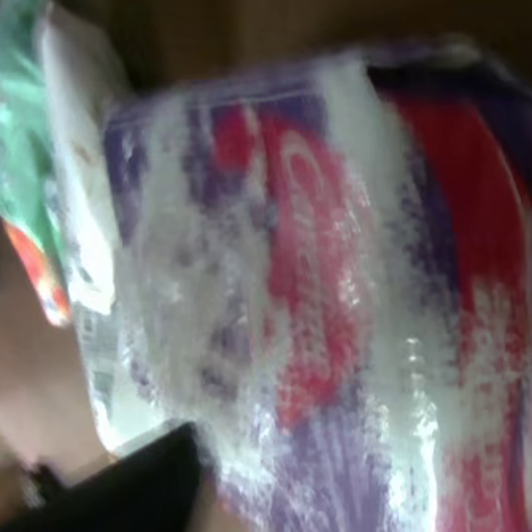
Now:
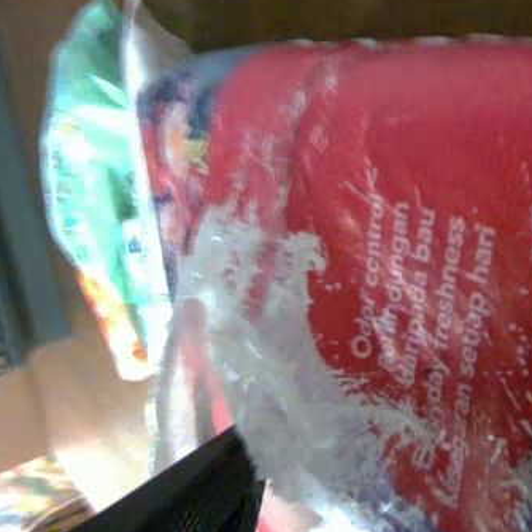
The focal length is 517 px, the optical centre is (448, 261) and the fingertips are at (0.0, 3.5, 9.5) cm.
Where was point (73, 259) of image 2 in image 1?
out of view
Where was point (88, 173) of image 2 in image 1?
[11, 139]
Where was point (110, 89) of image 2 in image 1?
[28, 67]
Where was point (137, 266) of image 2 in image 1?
[58, 220]
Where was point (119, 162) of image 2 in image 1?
[39, 127]
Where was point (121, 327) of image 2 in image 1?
[46, 276]
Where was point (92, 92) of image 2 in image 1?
[13, 67]
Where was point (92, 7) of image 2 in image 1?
out of view
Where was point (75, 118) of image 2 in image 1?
out of view
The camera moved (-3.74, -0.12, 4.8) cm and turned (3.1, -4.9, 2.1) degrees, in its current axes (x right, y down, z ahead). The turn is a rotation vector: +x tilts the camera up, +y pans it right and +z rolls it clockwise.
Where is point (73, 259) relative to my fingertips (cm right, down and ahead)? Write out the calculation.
Same point in image 1: out of view, so can't triangulate
Depth ≈ 25.1 cm
Right of the camera ≈ -18.4 cm
Down from the camera ≈ -0.1 cm
Offset = (right, down, depth) − fingertips = (-18.4, -0.1, 25.1) − (0.0, 3.5, 9.5) = (-18.4, -3.6, 15.6) cm
Between the fingers? no
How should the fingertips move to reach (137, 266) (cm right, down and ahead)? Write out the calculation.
Same point in image 1: (58, 220)
Lens distortion: small, but there's too little parallax to triangulate reliably
Depth ≈ 23.5 cm
Right of the camera ≈ -14.3 cm
Down from the camera ≈ 0.2 cm
Offset = (right, down, depth) − fingertips = (-14.3, 0.2, 23.5) − (0.0, 3.5, 9.5) = (-14.3, -3.3, 14.0) cm
Between the fingers? no
